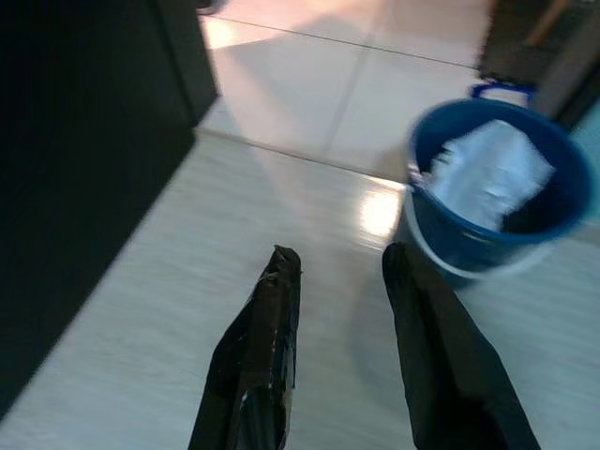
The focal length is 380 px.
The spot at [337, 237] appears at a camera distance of 86cm.
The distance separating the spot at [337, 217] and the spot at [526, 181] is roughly 39cm.
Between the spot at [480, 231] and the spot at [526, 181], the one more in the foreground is the spot at [480, 231].
